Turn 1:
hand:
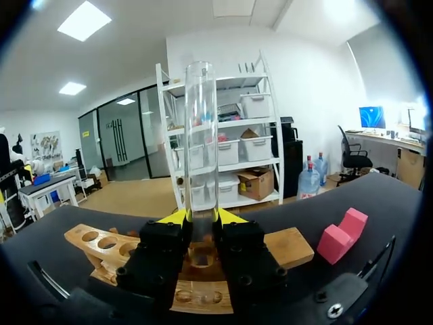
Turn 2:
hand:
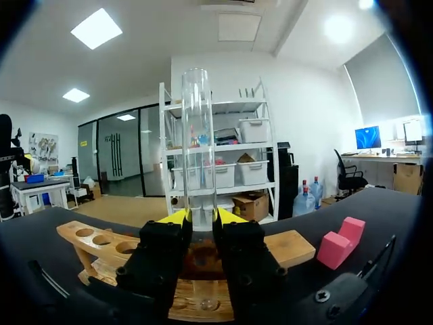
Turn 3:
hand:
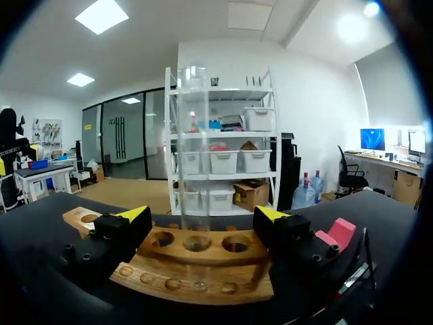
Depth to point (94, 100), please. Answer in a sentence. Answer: The camera is separated from point (94, 100) by 3.21 m.
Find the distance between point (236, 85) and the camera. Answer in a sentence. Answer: The depth of point (236, 85) is 1.75 m.
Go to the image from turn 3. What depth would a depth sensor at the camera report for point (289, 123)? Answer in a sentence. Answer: Point (289, 123) has a depth from the camera of 1.72 m.
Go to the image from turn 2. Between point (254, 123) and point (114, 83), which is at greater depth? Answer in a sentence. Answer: Between point (254, 123) and point (114, 83), the greater distance from the camera belongs to point (114, 83).
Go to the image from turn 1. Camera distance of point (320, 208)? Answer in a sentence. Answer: Point (320, 208) appears at a camera distance of 0.21 m.
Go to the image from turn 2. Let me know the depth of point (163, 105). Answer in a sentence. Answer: Point (163, 105) is at a depth of 1.39 m.
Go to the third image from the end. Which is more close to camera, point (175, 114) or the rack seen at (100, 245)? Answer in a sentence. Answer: In the comparison between point (175, 114) and the rack seen at (100, 245), the closer to the camera is the rack seen at (100, 245).
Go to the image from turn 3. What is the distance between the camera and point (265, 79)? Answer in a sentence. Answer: The range from the camera to point (265, 79) is 1.68 m.
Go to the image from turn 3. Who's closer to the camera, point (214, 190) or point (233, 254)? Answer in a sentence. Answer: From the camera's viewpoint, the closer of point (214, 190) and point (233, 254) is point (233, 254).
